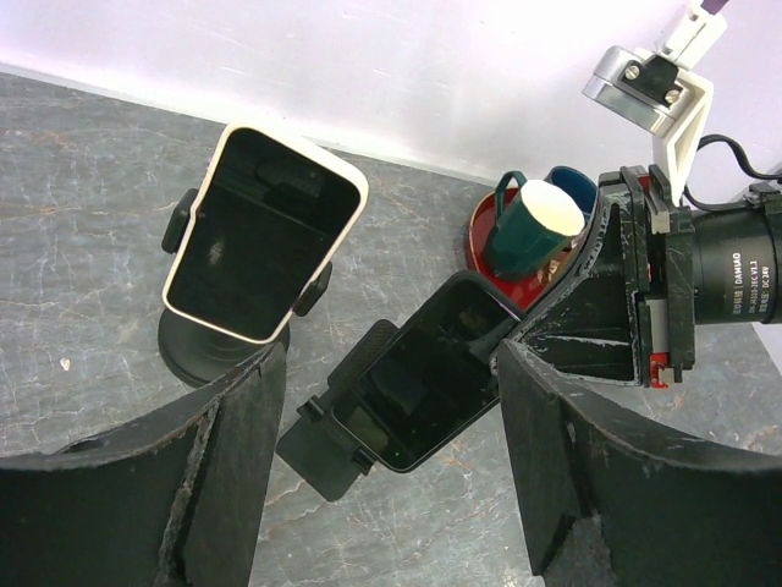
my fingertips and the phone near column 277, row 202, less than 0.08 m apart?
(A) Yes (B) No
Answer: (B) No
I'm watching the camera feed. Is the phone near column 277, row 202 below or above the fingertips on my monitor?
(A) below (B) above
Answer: (B) above
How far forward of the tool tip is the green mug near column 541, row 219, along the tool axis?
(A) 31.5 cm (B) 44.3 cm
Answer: (A) 31.5 cm
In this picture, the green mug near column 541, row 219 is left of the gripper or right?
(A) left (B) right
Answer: (B) right
